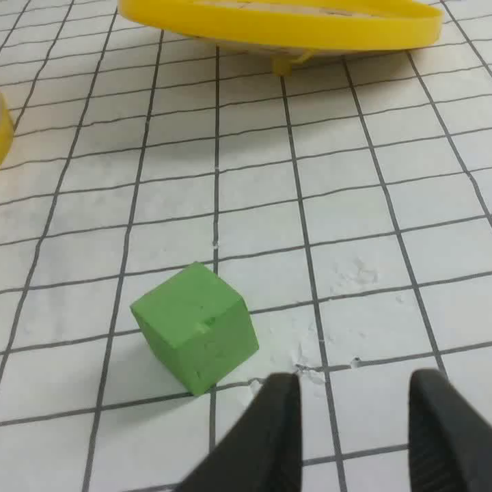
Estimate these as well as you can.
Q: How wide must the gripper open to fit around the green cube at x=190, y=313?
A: Best guess: 1.8 in.
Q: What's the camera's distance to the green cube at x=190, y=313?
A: Around 9.9 in.
